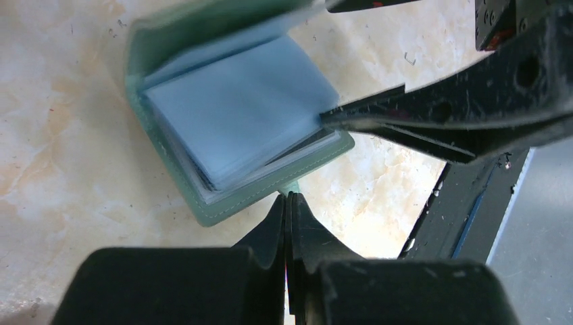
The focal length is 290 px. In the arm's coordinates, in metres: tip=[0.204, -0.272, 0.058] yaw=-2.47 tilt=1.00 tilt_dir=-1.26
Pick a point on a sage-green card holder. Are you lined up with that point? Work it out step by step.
Sage-green card holder: pixel (270, 190)
Spot straight below the gripper: (257, 194)
Error right in the picture ≈ -0.010 m, after correcting for the viewing angle (in raw pixels, the point is right of the landing spot)
Error up in the picture ≈ 0.004 m
Picture right, in the arm's axes = (cos(yaw), sin(yaw)) = (cos(-2.47), sin(-2.47)) = (-0.783, -0.622)
Picture up, in the arm's axes = (-sin(yaw), cos(yaw)) = (0.622, -0.783)
Move = error right * picture right + error up * picture up = -0.010 * (-0.783, -0.622) + 0.004 * (0.622, -0.783) = (0.010, 0.003) m
Target = tip + move = (0.204, -0.272) + (0.010, 0.003) = (0.214, -0.269) m
Distance to move = sqrt(0.010^2 + 0.003^2) = 0.010 m
Lined up (within 0.02 m)? 0.010 < 0.02, so yes
